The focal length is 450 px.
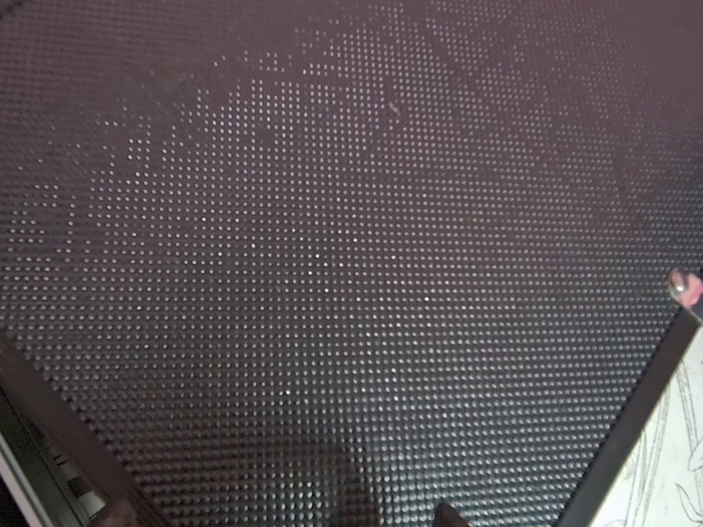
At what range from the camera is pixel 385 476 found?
4.19 inches

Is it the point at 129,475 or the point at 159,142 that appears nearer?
the point at 129,475

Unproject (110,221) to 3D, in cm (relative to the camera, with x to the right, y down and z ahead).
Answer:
(-5.8, -0.9, 10.1)

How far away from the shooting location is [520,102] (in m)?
0.150

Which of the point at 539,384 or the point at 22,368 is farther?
the point at 539,384

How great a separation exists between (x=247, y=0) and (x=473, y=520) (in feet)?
0.468

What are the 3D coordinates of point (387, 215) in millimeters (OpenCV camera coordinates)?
(8, -12, 126)

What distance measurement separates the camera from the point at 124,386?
3.67 inches

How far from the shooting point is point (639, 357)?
0.449 ft

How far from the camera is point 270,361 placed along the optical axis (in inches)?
4.16

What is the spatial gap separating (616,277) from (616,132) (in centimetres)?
4.6

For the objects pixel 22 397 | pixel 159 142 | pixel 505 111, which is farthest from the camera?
pixel 505 111

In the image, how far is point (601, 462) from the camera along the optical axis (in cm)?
12.4

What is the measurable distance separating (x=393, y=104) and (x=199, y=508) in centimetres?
11.1

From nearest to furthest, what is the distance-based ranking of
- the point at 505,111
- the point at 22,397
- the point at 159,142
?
the point at 22,397, the point at 159,142, the point at 505,111

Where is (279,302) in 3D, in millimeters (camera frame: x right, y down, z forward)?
(-19, 9, 110)

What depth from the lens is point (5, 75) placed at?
102 mm

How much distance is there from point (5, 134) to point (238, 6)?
72 mm

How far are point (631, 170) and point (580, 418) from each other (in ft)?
0.248

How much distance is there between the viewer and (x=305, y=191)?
0.120 m

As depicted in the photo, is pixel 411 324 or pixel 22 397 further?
pixel 411 324

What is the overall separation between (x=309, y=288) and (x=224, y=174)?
3.5 centimetres

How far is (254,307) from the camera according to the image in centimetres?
10.8
